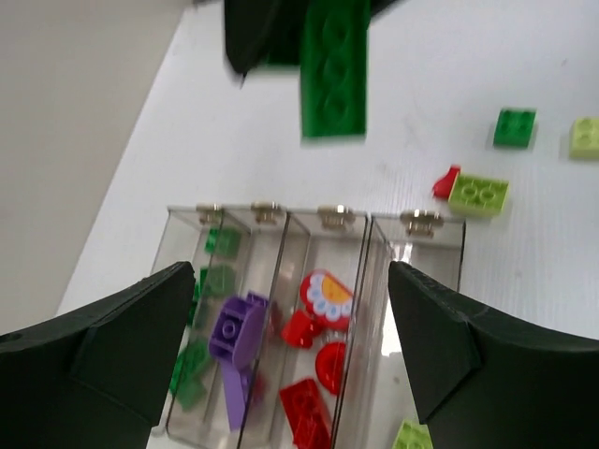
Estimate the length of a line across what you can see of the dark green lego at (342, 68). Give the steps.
Real size ~ 2.9 cm
Opposite edges: (300, 68), (366, 68)
Size in pixels = 366 - 300 = 66 px
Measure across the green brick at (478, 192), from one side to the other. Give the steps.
Real size ~ 3.6 cm
Opposite edges: (474, 215), (481, 178)
Size in pixels = sqrt((481 - 474)**2 + (215 - 178)**2) = 38 px
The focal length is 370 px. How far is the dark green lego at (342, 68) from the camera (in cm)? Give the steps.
Distance = focal length * real size / size in pixels = 370 * 2.9 / 66 = 16.3 cm
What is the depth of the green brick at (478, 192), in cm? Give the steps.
Distance = focal length * real size / size in pixels = 370 * 3.6 / 38 = 35.1 cm
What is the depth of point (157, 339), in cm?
11.6
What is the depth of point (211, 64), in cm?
61.0
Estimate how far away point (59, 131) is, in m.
0.503
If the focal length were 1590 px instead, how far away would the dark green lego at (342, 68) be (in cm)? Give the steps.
Distance = focal length * real size / size in pixels = 1590 * 2.9 / 66 = 69.9 cm
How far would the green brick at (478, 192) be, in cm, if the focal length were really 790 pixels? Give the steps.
Distance = focal length * real size / size in pixels = 790 * 3.6 / 38 = 74.8 cm
